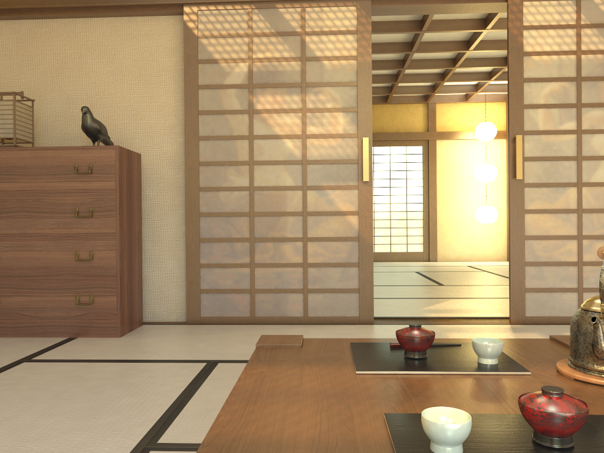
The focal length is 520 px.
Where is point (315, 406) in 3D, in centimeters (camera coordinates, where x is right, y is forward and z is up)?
(3, 100, -34)

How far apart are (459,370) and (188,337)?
7.55 feet

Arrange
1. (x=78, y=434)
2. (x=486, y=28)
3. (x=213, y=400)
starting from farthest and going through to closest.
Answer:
1. (x=486, y=28)
2. (x=213, y=400)
3. (x=78, y=434)

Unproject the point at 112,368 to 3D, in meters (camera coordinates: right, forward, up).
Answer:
(-0.92, 2.53, -0.69)

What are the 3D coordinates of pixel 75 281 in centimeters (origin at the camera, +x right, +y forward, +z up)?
(-140, 325, -34)

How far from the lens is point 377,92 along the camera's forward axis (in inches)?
350

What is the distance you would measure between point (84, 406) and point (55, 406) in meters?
0.12

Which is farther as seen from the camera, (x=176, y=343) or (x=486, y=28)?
(x=486, y=28)

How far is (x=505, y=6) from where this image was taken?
12.1 ft

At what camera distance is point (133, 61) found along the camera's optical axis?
12.5 ft

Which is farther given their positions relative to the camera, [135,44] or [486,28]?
[486,28]

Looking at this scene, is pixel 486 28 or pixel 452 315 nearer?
pixel 452 315

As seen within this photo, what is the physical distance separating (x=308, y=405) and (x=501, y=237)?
9.25m

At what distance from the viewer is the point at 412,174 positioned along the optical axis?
378 inches

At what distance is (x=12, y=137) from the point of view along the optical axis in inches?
132

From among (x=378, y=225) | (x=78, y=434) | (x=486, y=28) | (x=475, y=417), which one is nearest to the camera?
(x=475, y=417)

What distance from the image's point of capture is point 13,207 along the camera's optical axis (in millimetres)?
3265

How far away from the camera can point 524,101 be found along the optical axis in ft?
11.8

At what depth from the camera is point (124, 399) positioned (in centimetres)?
208

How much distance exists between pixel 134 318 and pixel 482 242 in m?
7.51

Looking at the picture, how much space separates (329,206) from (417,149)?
637 centimetres

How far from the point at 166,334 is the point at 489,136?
23.6 ft

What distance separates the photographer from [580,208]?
11.7ft
